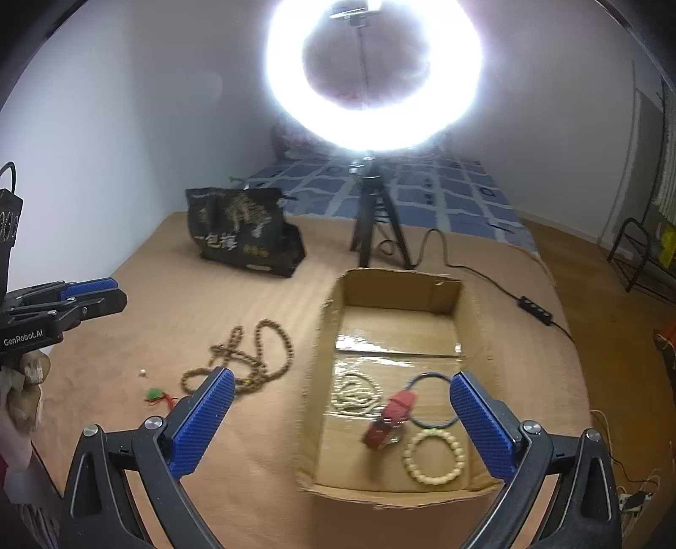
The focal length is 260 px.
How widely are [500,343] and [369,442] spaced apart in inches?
9.47

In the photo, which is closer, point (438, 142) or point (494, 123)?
point (438, 142)

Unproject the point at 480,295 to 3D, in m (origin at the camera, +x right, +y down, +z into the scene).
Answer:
(0.231, 0.004, 0.384)

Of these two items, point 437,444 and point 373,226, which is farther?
point 373,226

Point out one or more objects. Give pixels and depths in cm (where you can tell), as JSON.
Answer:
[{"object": "cream bead string", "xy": [355, 395]}, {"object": "pale bead bracelet", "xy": [435, 480]}, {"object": "switch", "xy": [535, 306], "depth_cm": 34.5}, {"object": "dark ring bangle", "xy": [427, 375]}, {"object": "cardboard box", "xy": [461, 304], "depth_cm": 31.8}, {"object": "red watch", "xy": [391, 418], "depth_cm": 19.0}]

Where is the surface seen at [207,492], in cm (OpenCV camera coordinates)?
(-13.7, 20.5, 18.4)

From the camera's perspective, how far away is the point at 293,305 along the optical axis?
381mm

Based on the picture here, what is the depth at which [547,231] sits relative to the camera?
1281mm

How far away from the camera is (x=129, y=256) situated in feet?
1.712

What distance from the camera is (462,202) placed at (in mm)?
704

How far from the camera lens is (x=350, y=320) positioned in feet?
1.137

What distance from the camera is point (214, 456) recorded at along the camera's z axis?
0.215m

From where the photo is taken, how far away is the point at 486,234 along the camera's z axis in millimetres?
552

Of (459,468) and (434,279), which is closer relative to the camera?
(459,468)

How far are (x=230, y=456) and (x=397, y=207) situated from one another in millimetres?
657

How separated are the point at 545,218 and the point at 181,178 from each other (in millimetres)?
2016

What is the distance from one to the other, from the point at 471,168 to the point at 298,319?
3.874 feet

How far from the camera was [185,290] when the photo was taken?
1.357ft
